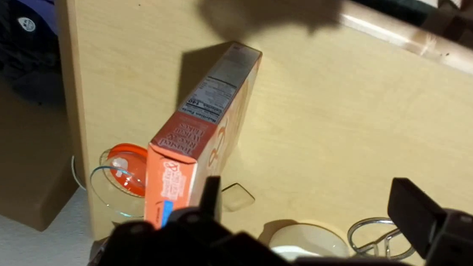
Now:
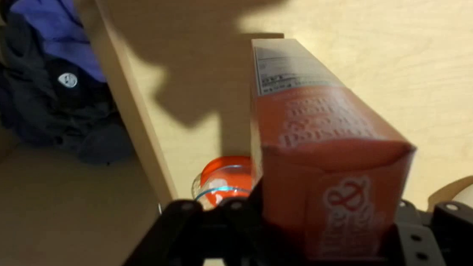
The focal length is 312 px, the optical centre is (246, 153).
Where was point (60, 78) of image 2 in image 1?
[19, 20]
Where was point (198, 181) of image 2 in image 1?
[107, 154]
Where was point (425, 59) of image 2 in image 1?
[275, 138]
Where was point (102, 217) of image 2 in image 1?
[17, 148]
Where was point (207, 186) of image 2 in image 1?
[112, 160]
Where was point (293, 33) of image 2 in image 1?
hidden
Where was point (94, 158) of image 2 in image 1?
[28, 94]
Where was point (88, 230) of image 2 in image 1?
[0, 154]
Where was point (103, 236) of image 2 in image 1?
[12, 165]
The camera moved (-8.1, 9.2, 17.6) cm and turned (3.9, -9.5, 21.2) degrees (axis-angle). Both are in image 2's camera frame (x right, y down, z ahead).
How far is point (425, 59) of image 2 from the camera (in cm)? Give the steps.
Same point in image 1: (275, 138)
Lens distortion: small
Without the rotation = (275, 138) rotated by (-3.9, 9.5, -21.2) degrees = (323, 139)
Parallax in x = 323 − 425 = -102 px
Pixels from centre = 323 − 246 = 77 px
Depth = (focal length × move right − pixels from centre × move ahead) ÷ parallax = (312 × (-8.1) − 77 × 17.6) ÷ (-102) = (-2527.2 − 1355.2) ÷ (-102) = -3882.4 ÷ (-102) = 38.1 cm
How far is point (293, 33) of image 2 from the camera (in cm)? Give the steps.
Same point in image 1: hidden, so can't triangulate
Depth by eye ≈ 39.2 cm
